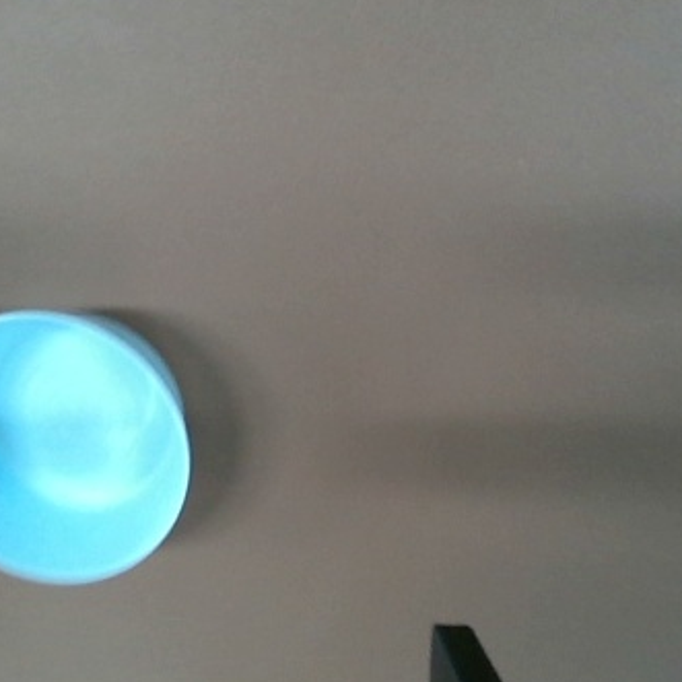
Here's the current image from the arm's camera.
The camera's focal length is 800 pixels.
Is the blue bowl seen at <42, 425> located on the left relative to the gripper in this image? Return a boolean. True
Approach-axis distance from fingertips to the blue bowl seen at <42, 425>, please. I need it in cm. 20.6
